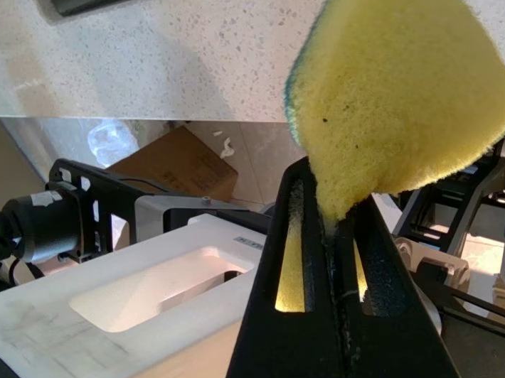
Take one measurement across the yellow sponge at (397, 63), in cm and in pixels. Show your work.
Actual size ≈ 5.2 cm
Edge pixels: (286, 111), (482, 28)
Apparent size = √((482 - 286)² + (111 - 28)²) = 213 px
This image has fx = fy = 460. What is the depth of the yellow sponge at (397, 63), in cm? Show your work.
Distance = focal length · actual size / apparent size = 460 · 5.2 / 213 = 11.2 cm
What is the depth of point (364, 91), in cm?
11.2
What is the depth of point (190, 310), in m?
0.314
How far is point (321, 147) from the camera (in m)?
0.114
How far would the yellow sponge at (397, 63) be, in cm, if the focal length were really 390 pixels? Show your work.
Distance = focal length · actual size / apparent size = 390 · 5.2 / 213 = 9.5 cm
